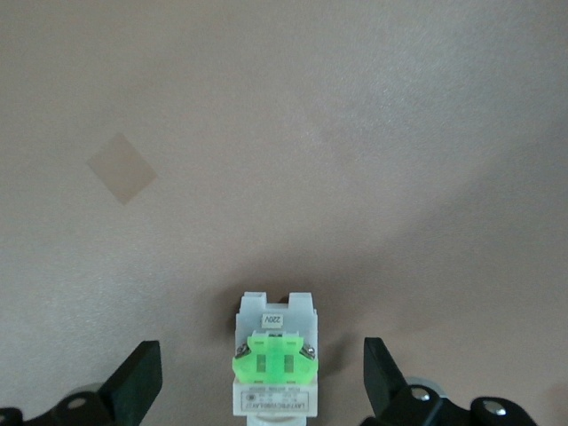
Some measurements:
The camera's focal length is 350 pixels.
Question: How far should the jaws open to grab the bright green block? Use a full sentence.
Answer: From the image, the width of the bright green block is estimated at 2.0 cm.

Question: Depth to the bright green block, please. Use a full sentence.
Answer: From the look of it, the bright green block is 14.6 cm from the camera.

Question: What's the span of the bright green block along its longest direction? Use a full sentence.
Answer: At full length, the bright green block measures close to 3.5 cm.

